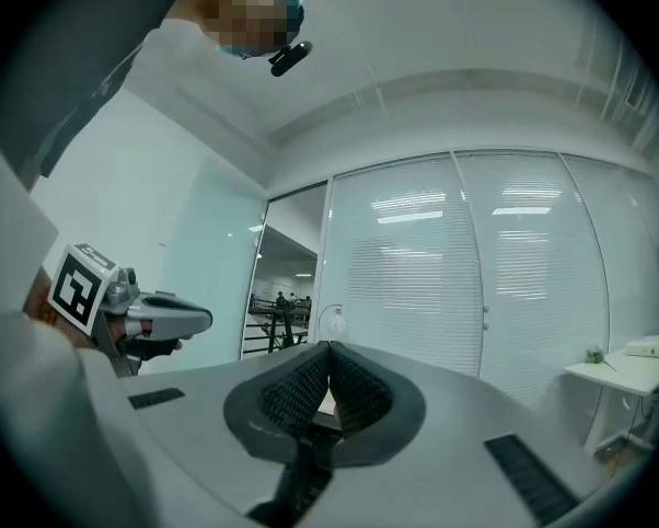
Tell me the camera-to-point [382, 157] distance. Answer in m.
1.29 metres
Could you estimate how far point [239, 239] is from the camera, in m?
1.66 metres
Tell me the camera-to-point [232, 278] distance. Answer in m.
1.60 metres
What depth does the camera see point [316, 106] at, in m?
1.57 metres
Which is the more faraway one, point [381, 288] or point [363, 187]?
Point [363, 187]
